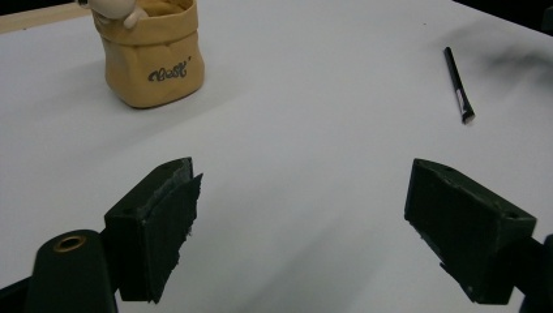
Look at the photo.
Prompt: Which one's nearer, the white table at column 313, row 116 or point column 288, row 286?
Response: Point column 288, row 286 is closest.

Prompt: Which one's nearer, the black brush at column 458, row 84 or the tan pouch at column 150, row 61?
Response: The tan pouch is closest.

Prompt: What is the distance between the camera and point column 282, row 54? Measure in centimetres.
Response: It's about 33.5 cm away.

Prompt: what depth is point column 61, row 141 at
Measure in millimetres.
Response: About 219 mm.

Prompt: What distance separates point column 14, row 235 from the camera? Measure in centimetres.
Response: It's 16.9 cm away.

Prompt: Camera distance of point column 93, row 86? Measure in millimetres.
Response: That's 264 mm.

